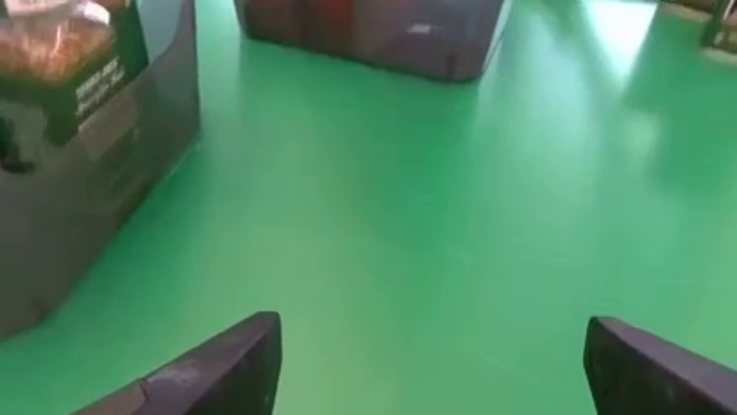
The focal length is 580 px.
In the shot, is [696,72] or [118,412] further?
[696,72]

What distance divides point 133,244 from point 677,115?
1.093 feet

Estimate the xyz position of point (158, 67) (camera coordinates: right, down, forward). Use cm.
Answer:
(-9.7, -6.4, 27.1)

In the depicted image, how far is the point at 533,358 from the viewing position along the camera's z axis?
0.224 meters

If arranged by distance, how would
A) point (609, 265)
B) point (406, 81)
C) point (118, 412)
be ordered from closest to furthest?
1. point (118, 412)
2. point (609, 265)
3. point (406, 81)

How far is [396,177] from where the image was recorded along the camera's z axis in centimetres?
30.7

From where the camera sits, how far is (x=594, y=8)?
0.497 metres

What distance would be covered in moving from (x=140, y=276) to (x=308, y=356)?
84 millimetres

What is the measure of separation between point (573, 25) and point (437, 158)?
0.223 m

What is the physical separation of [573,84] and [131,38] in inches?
10.88

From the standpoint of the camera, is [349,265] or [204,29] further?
[204,29]

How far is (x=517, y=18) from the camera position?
469 millimetres

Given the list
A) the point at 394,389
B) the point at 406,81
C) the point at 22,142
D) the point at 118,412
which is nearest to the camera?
the point at 118,412

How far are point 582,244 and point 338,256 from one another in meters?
0.117

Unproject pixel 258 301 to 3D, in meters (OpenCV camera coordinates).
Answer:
(-0.046, 0.039, 0.239)

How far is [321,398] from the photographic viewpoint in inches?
8.12

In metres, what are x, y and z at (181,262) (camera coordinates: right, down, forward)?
(-0.082, 0.024, 0.254)

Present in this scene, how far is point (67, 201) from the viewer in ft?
0.721

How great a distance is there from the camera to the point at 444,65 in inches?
14.97

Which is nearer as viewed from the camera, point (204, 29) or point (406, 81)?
point (406, 81)

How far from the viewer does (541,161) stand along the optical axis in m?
0.325

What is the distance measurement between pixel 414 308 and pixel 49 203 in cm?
14.5

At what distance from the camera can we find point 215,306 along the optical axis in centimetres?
23.5
